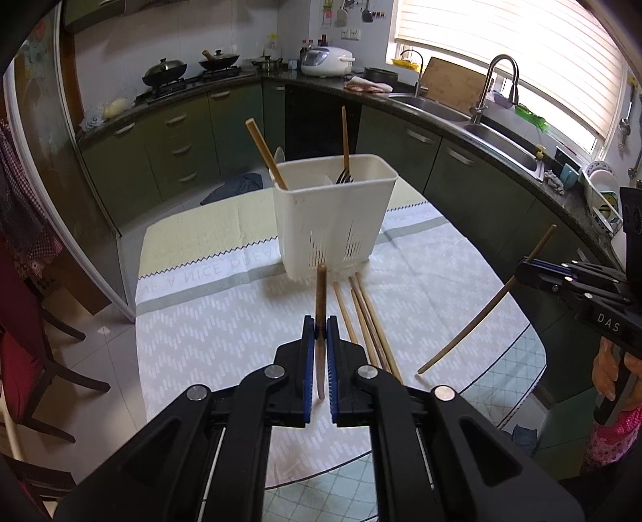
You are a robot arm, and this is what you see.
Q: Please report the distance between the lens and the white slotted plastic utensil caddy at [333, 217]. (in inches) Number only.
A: 11.1
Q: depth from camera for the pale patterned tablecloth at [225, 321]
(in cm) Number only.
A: 30.9
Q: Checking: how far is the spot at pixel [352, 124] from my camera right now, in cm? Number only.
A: 103.6
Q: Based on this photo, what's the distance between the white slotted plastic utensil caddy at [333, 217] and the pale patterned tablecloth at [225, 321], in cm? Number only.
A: 19.6
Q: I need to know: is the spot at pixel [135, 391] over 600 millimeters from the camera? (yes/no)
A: yes
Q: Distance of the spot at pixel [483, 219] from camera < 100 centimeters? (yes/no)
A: yes
